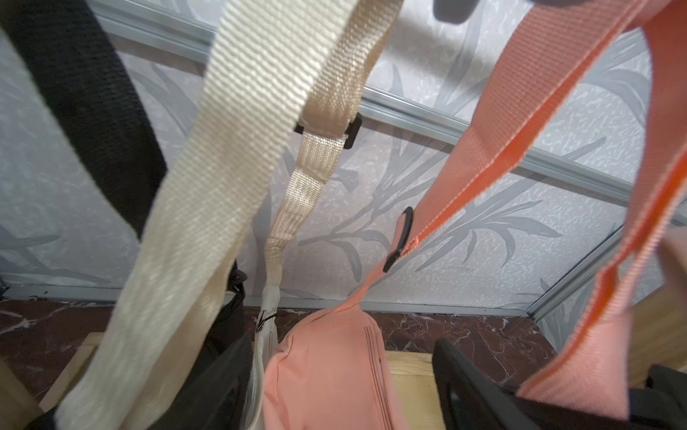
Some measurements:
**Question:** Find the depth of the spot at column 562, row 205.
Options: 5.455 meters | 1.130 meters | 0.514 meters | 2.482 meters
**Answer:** 0.514 meters

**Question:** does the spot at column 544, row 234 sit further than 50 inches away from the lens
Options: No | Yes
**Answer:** No

